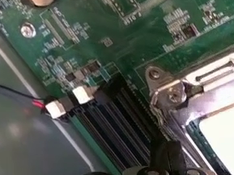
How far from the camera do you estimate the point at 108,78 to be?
0.167m

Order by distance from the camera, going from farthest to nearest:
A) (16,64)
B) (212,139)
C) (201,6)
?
(16,64), (212,139), (201,6)

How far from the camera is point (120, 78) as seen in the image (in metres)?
0.161

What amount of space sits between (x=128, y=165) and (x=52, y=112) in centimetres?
5.4

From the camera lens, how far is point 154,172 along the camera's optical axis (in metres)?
0.115

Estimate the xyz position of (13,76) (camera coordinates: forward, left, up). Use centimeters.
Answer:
(17.7, 5.6, 0.6)

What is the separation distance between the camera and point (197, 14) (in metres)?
0.134

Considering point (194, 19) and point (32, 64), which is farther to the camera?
point (32, 64)

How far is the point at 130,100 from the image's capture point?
16.4 cm

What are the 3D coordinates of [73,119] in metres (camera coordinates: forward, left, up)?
(0.187, 0.024, -0.018)

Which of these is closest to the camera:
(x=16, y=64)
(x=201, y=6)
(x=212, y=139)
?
(x=201, y=6)

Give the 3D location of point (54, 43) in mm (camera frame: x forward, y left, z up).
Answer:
(168, 32, 23)

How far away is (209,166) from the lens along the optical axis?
0.536 feet

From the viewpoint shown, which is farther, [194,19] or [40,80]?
[40,80]

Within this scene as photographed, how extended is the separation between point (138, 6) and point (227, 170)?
95 millimetres

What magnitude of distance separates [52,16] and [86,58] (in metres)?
0.027

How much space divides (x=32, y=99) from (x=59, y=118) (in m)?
0.019

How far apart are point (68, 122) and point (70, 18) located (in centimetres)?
6.2

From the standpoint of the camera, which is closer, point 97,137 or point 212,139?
point 212,139

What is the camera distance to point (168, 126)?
16.4cm

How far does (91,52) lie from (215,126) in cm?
7.1

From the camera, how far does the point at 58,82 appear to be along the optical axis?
0.180 m

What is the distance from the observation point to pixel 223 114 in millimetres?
145
